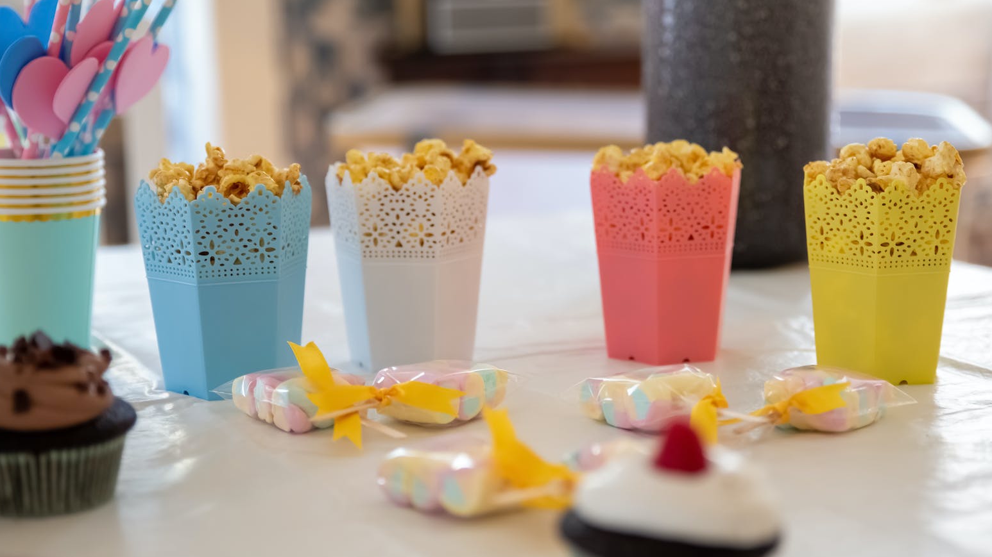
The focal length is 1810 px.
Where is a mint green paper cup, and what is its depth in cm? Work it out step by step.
Position in the image: (38, 241)
Edges: (33, 159), (43, 331)
Size in the image = sqrt((43 - 33)^2 + (331 - 159)^2) = 172 px
Physical size ≈ 9.2 cm
Distance from the camera = focal length * physical size / size in the image = 1810 * 9.2 / 172 = 96.8 cm
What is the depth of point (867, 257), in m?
0.95
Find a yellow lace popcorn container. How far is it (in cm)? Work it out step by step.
Position in the image: (880, 276)
Edges: (880, 192), (883, 377)
Size in the image = sqrt((883 - 880)^2 + (377 - 192)^2) = 185 px
Physical size ≈ 9.8 cm
Distance from the camera = focal length * physical size / size in the image = 1810 * 9.8 / 185 = 95.9 cm
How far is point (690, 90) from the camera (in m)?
1.22
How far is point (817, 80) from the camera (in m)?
1.23
